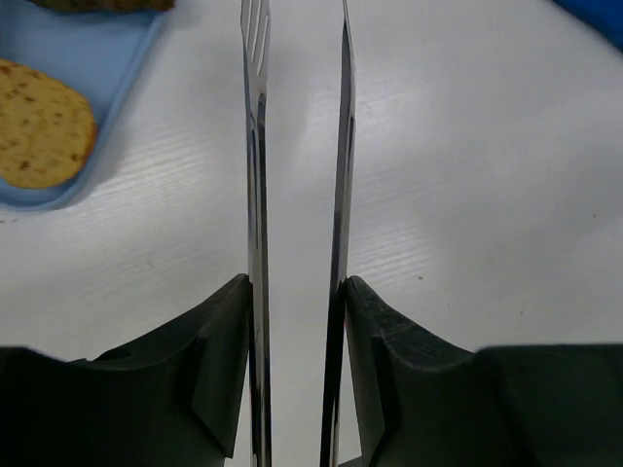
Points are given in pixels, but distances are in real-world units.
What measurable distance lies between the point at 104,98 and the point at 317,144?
5.27 inches

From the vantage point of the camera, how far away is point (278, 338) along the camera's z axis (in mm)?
270

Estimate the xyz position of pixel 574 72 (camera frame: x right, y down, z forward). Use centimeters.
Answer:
(19.7, -12.6, 28.5)

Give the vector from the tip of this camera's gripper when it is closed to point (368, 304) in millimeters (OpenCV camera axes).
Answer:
(21, 2, -43)

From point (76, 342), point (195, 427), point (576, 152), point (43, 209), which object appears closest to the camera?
point (195, 427)

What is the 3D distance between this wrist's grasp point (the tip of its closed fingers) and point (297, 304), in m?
0.123

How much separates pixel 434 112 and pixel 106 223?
0.233 meters

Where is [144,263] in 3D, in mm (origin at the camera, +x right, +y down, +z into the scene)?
(-110, 16, 247)

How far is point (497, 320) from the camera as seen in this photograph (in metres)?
0.300

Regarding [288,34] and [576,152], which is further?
[576,152]

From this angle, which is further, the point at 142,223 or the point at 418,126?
the point at 418,126

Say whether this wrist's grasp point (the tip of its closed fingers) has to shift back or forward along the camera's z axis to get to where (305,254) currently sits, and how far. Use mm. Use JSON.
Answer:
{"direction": "forward", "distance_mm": 116}

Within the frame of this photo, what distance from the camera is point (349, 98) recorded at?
25.7 centimetres

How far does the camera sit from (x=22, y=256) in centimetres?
23.3

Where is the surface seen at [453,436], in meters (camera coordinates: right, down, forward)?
(0.011, 0.016, 0.030)

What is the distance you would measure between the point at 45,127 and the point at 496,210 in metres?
0.299

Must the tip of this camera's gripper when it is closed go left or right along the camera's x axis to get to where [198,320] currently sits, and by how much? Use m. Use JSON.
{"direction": "left", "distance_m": 0.024}

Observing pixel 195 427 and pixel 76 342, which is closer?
pixel 195 427

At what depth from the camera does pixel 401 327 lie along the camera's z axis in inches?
3.53

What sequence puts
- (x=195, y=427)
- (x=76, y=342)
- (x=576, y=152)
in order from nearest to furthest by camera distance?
(x=195, y=427)
(x=76, y=342)
(x=576, y=152)

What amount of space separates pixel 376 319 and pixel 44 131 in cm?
20.8

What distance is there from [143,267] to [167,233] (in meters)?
0.027

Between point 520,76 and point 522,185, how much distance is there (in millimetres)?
80

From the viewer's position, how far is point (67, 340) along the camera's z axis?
24.4 cm

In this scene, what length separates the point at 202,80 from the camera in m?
0.239

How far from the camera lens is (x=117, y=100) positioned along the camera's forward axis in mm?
222

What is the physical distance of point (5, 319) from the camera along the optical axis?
9.27 inches
